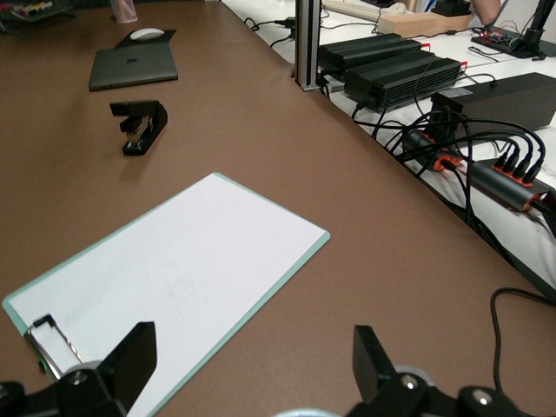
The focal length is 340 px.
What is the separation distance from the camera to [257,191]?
496 mm

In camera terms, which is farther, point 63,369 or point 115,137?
point 115,137

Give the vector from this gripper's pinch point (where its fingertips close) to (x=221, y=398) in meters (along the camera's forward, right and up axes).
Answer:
(0.120, -0.039, -0.100)

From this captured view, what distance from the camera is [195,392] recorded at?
288mm

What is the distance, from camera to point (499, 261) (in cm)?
39.0

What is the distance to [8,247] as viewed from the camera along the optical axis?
420 millimetres

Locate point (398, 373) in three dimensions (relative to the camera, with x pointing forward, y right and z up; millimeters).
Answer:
(112, 40, -55)

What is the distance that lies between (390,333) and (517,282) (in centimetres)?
16.4

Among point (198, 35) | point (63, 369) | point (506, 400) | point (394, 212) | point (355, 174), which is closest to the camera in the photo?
point (506, 400)

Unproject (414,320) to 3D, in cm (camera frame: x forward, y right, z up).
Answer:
(33.5, 13.5, -11.0)

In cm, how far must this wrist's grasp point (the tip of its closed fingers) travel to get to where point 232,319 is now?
18.4

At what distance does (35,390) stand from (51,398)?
0.854 feet

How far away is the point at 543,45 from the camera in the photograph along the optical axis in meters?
0.963

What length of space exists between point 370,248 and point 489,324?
0.464 ft

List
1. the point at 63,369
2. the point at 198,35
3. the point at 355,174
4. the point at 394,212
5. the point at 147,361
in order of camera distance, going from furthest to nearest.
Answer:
the point at 198,35, the point at 355,174, the point at 394,212, the point at 63,369, the point at 147,361

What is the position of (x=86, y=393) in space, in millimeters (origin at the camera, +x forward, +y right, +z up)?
(99, -58, -55)

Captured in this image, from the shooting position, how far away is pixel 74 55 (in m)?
1.027

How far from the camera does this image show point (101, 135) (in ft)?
2.081

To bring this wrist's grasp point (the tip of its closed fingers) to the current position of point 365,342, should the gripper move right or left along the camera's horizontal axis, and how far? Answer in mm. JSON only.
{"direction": "right", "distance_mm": 44}

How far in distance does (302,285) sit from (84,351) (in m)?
0.222

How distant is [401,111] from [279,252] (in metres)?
0.465

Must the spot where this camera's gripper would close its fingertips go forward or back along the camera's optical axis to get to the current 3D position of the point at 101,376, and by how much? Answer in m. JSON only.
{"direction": "back", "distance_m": 0.052}

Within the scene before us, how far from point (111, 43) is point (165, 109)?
622mm

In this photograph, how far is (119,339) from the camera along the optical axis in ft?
1.057

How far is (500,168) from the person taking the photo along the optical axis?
488 mm

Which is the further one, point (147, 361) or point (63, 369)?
point (63, 369)

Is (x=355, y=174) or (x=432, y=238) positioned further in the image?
(x=355, y=174)
